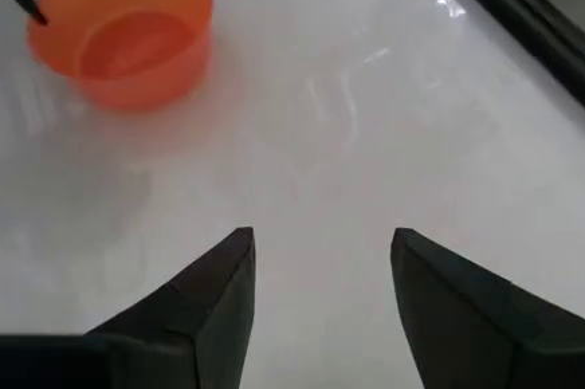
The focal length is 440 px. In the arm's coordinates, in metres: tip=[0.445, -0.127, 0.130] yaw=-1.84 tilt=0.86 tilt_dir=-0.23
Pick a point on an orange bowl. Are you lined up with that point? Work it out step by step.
Orange bowl: pixel (137, 48)
Spot straight below the gripper: (310, 330)
Gap right in the image ≈ -0.123 m
Gap up in the image ≈ 0.198 m
Image right, in the arm's axes = (cos(yaw), sin(yaw)) = (cos(-1.84), sin(-1.84)) = (-0.266, -0.964)
Image up, in the arm's axes = (-sin(yaw), cos(yaw)) = (0.964, -0.266)
Move = gap right × image right + gap up × image up = -0.123 × (-0.266, -0.964) + 0.198 × (0.964, -0.266) = (0.224, 0.066) m
Target = tip + move = (0.445, -0.127) + (0.224, 0.066) = (0.669, -0.061) m
Distance to move = √(0.224² + 0.066²) = 0.234 m
Lined up (within 0.02 m)? 0.234 ≥ 0.02, so no
